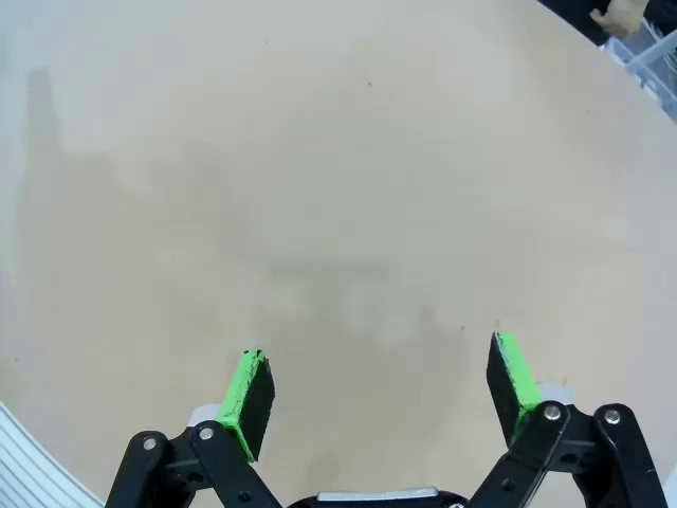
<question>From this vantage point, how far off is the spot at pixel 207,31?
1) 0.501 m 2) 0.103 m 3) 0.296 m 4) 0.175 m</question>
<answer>3</answer>
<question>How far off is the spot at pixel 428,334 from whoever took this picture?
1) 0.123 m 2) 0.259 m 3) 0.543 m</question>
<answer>2</answer>
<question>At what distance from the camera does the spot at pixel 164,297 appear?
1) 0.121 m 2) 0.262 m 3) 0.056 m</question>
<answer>2</answer>
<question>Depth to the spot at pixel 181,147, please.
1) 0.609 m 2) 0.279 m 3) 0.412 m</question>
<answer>2</answer>
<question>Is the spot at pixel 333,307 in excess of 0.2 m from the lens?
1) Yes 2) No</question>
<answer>1</answer>
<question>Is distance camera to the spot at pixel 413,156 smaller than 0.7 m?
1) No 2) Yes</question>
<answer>2</answer>
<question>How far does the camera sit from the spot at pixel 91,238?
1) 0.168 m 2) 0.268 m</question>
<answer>2</answer>
